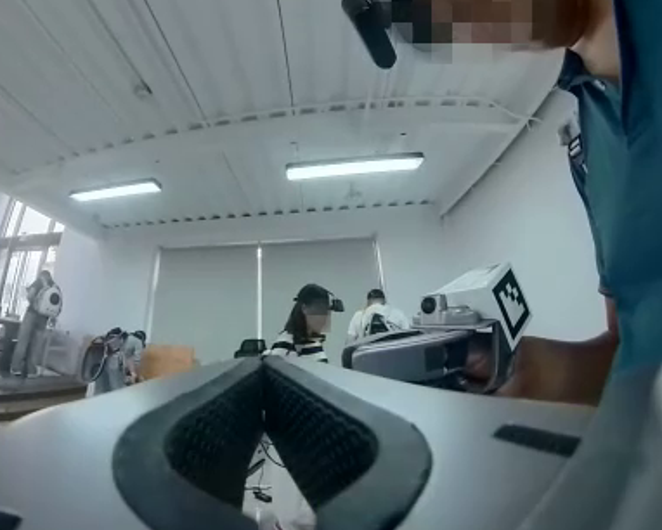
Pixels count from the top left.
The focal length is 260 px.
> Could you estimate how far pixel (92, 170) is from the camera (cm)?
183.8 centimeters.
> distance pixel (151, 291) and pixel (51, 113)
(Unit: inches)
118.4 inches.
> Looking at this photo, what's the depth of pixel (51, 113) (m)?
1.096 meters.
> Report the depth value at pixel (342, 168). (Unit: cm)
206.0 centimeters.
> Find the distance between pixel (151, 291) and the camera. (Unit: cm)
349.5 centimeters.
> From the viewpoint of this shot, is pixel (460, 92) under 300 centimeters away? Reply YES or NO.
YES.
